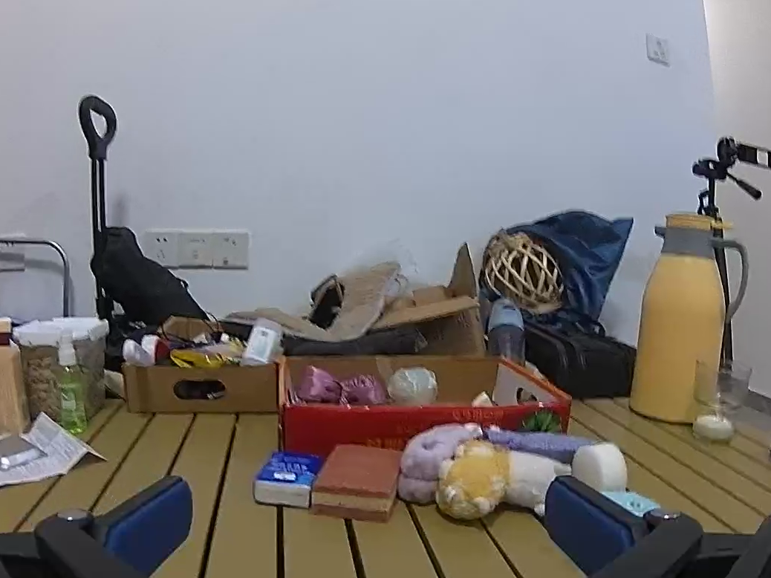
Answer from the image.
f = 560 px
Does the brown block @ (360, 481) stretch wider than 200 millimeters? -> No
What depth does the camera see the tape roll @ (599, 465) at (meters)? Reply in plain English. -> The tape roll @ (599, 465) sits 0.465 meters from the camera.
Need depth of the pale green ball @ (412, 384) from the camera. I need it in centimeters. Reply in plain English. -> The depth of the pale green ball @ (412, 384) is 73.5 centimeters.
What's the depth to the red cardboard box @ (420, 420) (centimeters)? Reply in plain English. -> The estimated depth of the red cardboard box @ (420, 420) from the camera is 56.9 centimeters.
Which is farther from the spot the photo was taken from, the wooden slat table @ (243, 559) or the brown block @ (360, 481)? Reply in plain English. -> Of the wooden slat table @ (243, 559) and the brown block @ (360, 481), the more distant from the viewpoint is the brown block.
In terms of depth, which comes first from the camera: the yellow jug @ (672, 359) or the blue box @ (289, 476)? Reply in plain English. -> Between the yellow jug @ (672, 359) and the blue box @ (289, 476), the lens is nearest to the blue box.
